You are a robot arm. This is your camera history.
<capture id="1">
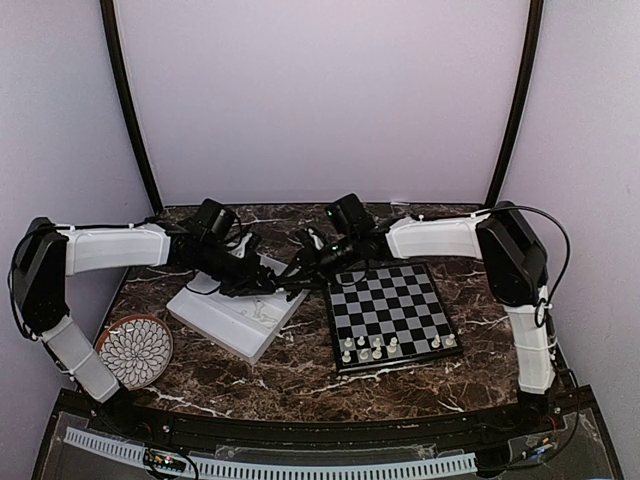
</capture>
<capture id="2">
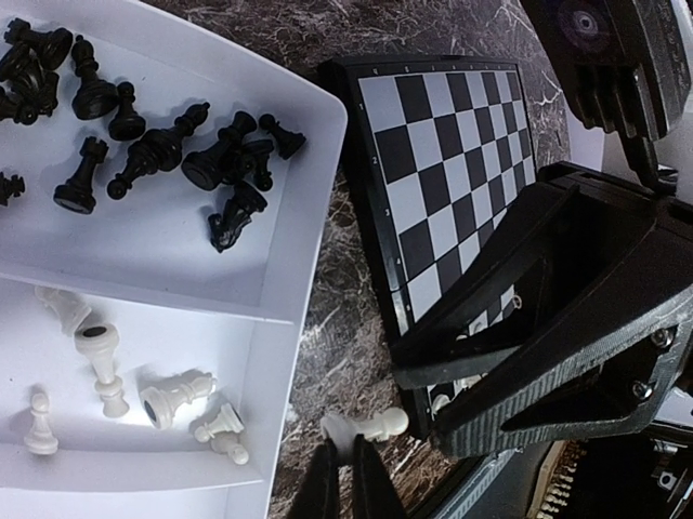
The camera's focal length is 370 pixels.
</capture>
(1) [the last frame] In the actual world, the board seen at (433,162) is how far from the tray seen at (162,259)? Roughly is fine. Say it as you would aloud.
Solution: Seven inches
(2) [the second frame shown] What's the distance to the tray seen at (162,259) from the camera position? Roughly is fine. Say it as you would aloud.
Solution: Six inches
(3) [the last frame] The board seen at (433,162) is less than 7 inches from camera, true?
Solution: No
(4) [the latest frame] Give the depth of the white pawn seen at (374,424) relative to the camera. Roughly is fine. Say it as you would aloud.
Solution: Four inches
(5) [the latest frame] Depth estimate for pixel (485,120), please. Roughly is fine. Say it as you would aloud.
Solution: Eleven inches
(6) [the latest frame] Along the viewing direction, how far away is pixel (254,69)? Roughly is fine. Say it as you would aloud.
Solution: Five inches
